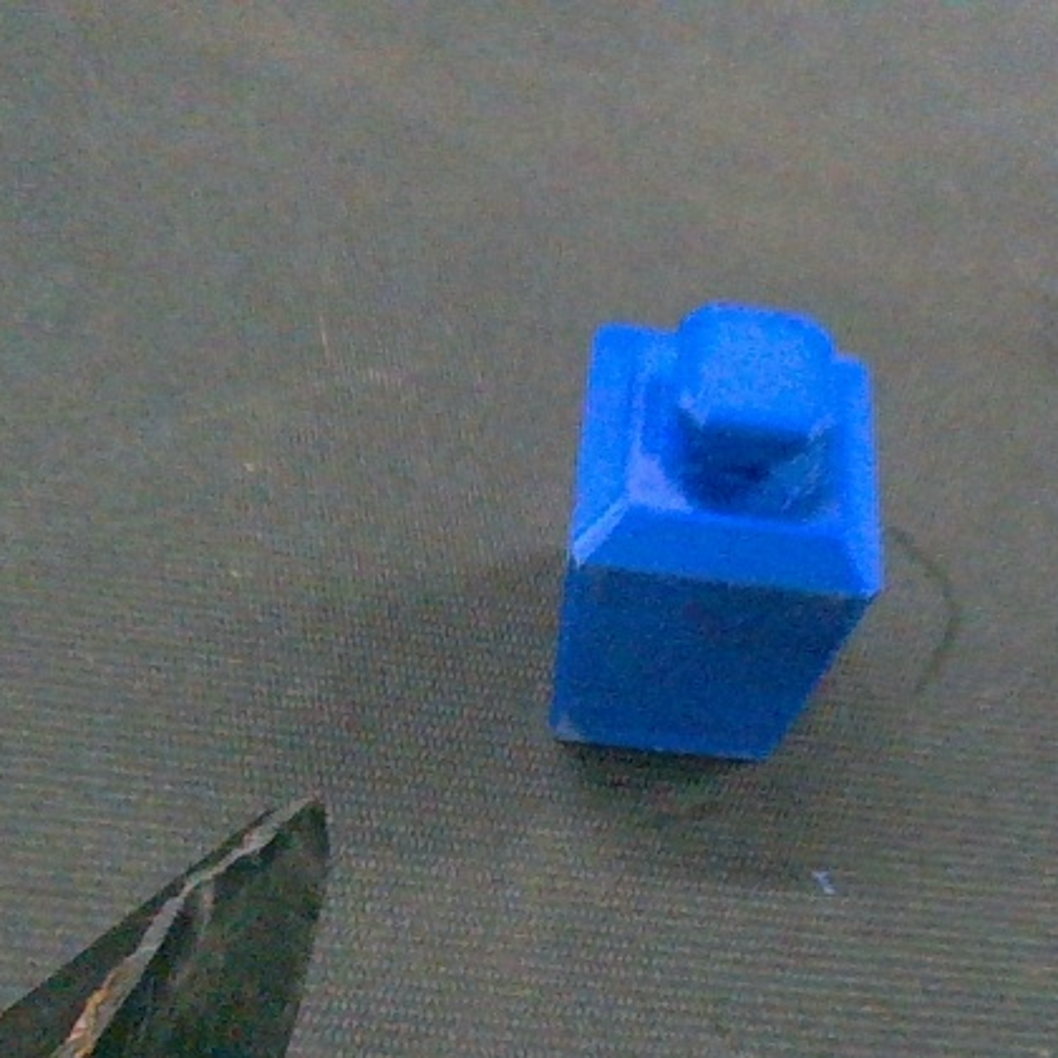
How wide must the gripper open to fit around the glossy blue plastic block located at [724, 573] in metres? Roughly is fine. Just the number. 0.05
